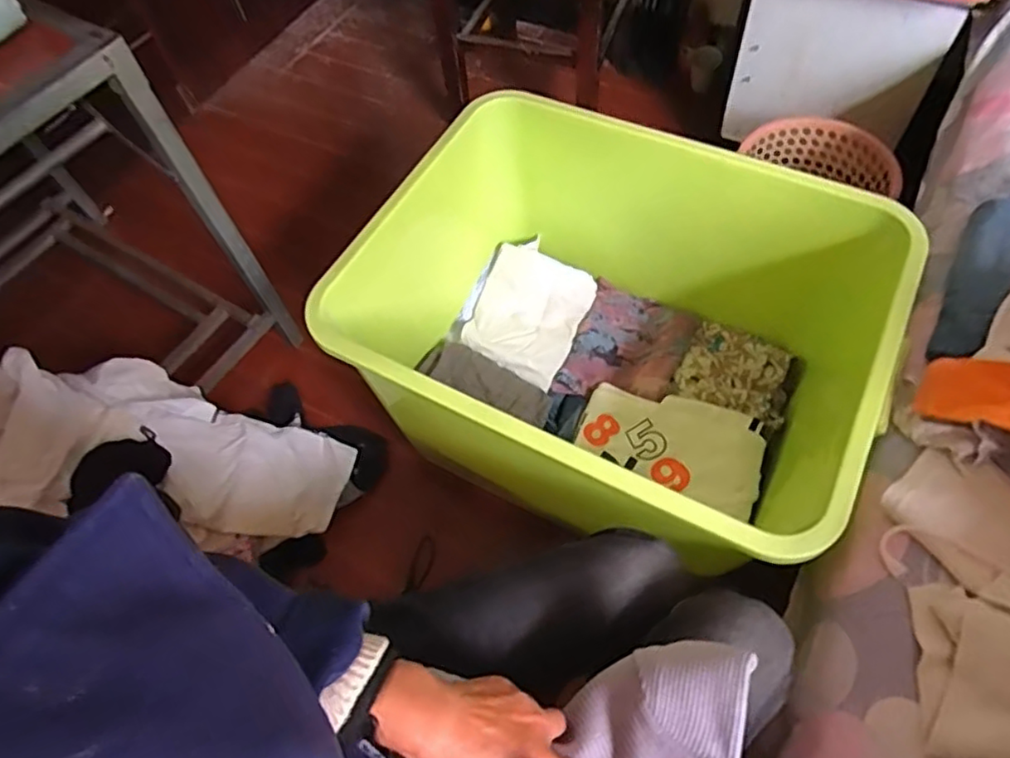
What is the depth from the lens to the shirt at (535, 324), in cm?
112.0
